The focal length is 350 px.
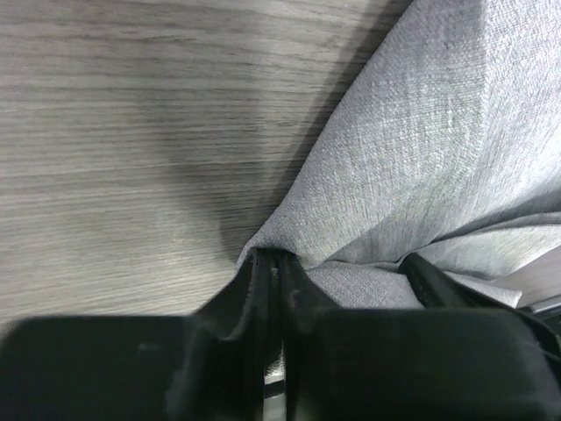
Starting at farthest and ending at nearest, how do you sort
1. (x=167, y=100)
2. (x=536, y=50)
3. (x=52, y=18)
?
(x=536, y=50)
(x=167, y=100)
(x=52, y=18)

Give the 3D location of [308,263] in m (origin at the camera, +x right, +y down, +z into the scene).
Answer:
(0.012, 0.022, 0.150)

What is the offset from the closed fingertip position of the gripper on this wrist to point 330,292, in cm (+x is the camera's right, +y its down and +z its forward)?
(2.6, 1.9, 1.0)

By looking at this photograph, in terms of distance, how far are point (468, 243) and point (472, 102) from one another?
11.3 cm

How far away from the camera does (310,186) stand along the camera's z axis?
0.419 ft

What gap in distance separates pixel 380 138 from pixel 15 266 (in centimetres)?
13.3

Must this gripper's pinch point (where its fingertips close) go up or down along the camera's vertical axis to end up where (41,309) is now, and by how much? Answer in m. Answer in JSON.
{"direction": "down", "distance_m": 0.019}

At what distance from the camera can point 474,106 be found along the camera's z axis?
0.410 ft

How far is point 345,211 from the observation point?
5.45 inches

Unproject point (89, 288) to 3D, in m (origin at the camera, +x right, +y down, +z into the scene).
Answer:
(-0.075, 0.030, 0.133)

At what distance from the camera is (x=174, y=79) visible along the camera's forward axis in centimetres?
8.9

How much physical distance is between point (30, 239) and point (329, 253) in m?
0.11

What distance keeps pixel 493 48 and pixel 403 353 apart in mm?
121

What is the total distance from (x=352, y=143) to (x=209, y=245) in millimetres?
68

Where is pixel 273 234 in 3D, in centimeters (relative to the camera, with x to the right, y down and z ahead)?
(-0.3, 0.9, 13.6)

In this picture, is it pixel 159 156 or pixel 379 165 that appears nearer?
pixel 159 156

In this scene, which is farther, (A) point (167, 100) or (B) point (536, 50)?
(B) point (536, 50)

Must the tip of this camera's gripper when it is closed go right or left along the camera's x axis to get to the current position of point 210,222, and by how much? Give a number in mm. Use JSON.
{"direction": "left", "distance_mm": 23}

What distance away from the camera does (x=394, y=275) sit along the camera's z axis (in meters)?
0.18

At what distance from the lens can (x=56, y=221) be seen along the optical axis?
0.350ft

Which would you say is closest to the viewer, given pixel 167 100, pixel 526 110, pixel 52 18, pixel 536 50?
pixel 52 18

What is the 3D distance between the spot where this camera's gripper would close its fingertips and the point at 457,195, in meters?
0.10

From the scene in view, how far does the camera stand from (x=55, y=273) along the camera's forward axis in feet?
0.40

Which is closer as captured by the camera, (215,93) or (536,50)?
(215,93)

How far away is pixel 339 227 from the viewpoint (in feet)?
0.47

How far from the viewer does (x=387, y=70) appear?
0.11 metres

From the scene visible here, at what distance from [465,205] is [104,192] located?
0.554 feet
